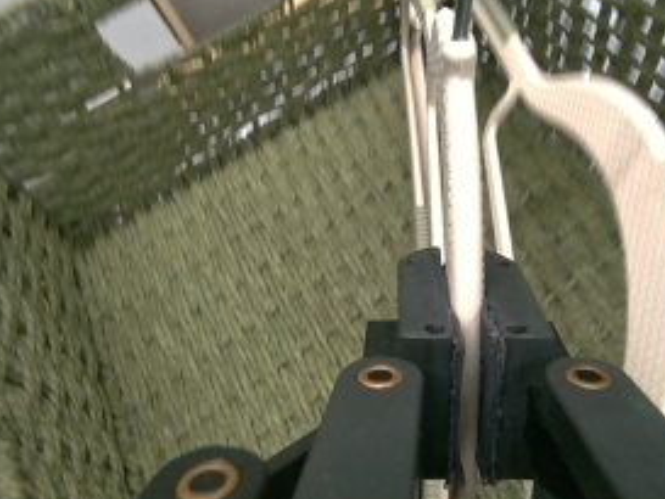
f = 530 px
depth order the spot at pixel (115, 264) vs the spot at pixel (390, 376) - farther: The spot at pixel (115, 264)
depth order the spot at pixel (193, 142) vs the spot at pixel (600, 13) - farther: The spot at pixel (193, 142)
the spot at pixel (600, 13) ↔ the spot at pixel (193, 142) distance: 21.1 centimetres
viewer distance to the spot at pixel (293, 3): 27.1 centimetres
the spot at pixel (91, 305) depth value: 28.9 centimetres
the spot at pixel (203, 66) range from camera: 27.5 centimetres
